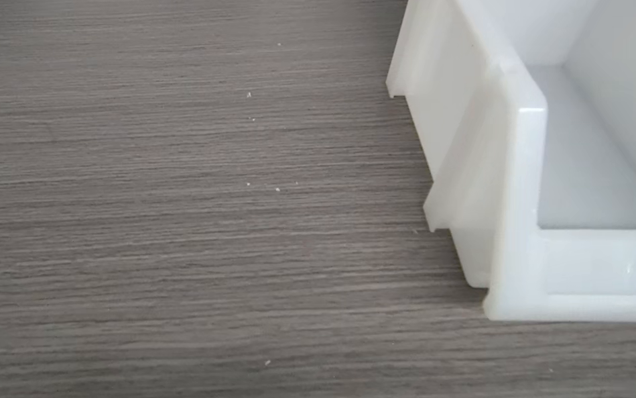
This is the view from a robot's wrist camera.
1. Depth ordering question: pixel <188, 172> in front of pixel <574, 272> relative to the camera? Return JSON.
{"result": false}
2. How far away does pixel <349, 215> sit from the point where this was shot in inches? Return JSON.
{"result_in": 8.8}
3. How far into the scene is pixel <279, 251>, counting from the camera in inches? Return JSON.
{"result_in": 8.1}
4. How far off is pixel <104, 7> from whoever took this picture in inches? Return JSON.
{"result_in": 12.7}
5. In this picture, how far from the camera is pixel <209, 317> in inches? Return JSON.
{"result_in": 7.1}
